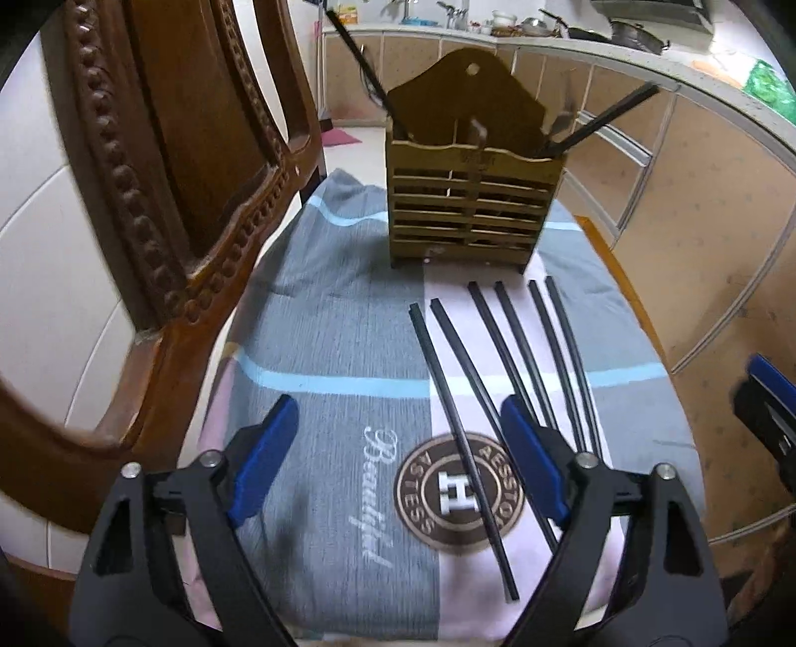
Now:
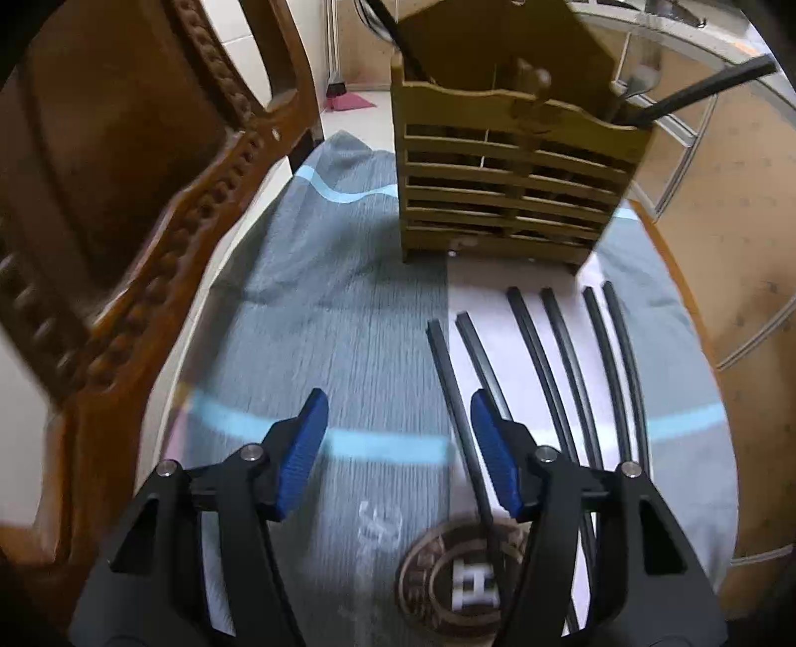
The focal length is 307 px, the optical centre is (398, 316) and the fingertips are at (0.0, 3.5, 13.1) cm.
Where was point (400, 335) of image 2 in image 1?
[390, 315]
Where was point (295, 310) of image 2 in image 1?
[312, 299]
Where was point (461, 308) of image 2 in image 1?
[434, 296]
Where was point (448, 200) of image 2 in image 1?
[423, 219]
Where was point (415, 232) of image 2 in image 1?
[399, 243]
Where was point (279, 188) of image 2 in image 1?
[294, 213]
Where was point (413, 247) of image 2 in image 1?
[398, 255]
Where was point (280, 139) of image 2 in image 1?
[300, 174]
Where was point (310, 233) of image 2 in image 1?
[320, 246]
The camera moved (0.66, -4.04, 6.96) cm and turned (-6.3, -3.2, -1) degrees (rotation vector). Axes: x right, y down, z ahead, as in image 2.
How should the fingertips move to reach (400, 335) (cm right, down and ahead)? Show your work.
In image 1: (390, 315)
Lens distortion: small
Without the rotation = (390, 315) rotated by (6.3, 3.2, 1) degrees = (407, 281)
Parallax in y = 281 - 335 = -54 px
Pixels from centre = 281 - 316 = -35 px
Depth = (focal length * move down - pixels from centre * move ahead) / parallax = (307 * (-4.04) - (-35) * 6.96) / (-54) = (-1240.28 - (-243.6)) / (-54) = -996.68 / (-54) = 18.5 cm
Right of the camera = (x - centre x) * depth / focal length = (400 - 398) * 18.5 / 307 = 0.1 cm
Down from the camera = (y - centre y) * depth / focal length = (335 - 316) * 18.5 / 307 = 1.1 cm
From the fingertips = (right, down, depth) - fingertips = (0.1, 1.1, 18.5) - (0.0, 3.5, 13.1) = (0.1, -2.4, 5.4) cm
If I closed now, would that point be between the fingertips? no
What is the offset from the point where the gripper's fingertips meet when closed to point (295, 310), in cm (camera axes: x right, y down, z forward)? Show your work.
In image 1: (312, 299)
Lens distortion: small
Without the rotation = (312, 299) rotated by (6.3, 3.2, 1) degrees = (330, 264)
Parallax in y = 264 - 310 = -46 px
Pixels from centre = 264 - 316 = -52 px
Depth = (focal length * move down - pixels from centre * move ahead) / parallax = (307 * (-4.04) - (-52) * 6.96) / (-46) = (-1240.28 - (-361.92)) / (-46) = -878.36 / (-46) = 19.1 cm
Right of the camera: about -6.7 cm
Down from the camera: about -0.4 cm
From the fingertips = (right, down, depth) - fingertips = (-6.7, -0.4, 19.1) - (0.0, 3.5, 13.1) = (-6.7, -3.9, 6.0) cm
If I closed now, would that point be between the fingertips? no
